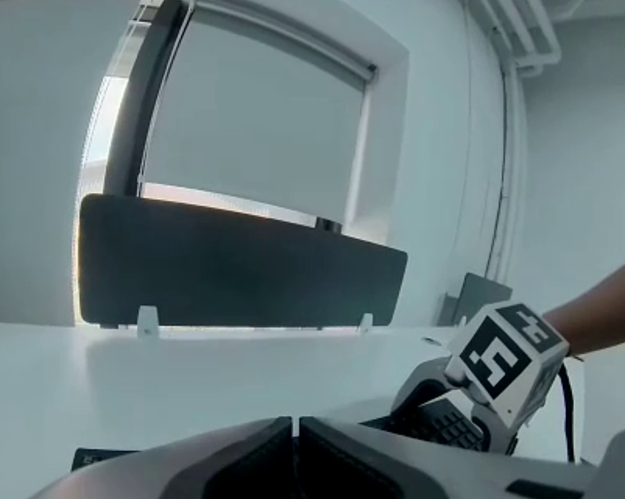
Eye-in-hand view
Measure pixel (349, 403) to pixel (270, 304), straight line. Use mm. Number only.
270
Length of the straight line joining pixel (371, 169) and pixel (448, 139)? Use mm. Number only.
400
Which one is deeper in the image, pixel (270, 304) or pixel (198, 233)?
pixel (270, 304)
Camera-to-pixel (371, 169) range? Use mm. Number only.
865
